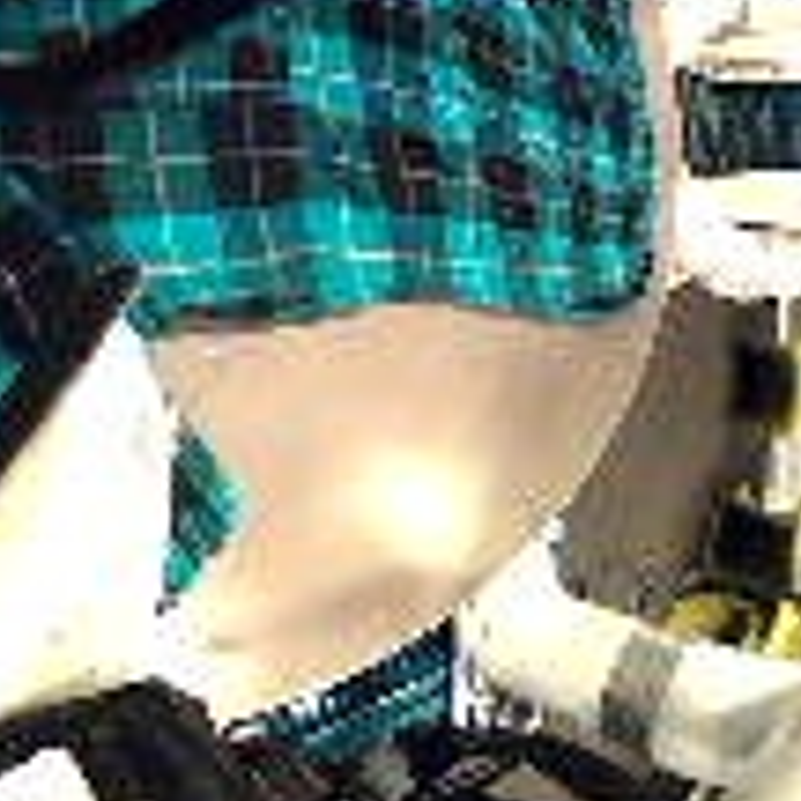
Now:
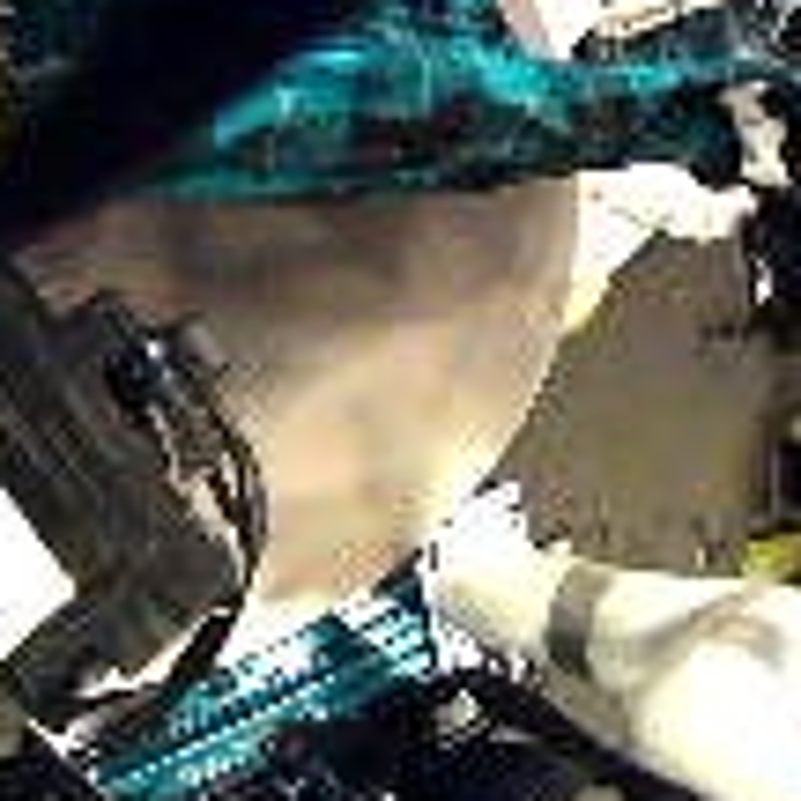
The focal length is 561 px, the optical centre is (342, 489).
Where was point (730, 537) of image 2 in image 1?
[661, 593]
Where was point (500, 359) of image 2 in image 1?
[594, 385]
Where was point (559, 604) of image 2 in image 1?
[619, 671]
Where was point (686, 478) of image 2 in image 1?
[632, 531]
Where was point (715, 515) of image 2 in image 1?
[655, 570]
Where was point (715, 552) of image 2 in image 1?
[647, 606]
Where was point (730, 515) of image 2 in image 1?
[667, 571]
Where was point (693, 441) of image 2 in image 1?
[644, 492]
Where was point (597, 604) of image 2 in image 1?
[663, 676]
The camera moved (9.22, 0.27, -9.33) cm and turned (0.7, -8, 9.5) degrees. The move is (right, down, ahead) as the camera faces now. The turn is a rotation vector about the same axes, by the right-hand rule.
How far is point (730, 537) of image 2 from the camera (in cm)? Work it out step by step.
Same point in image 1: (661, 593)
Lens distortion: too large to triangulate
Depth by eye ≈ 223.7 cm
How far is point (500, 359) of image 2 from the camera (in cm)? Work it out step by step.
Same point in image 1: (594, 385)
Lens distortion: too large to triangulate
Depth by eye ≈ 45.8 cm
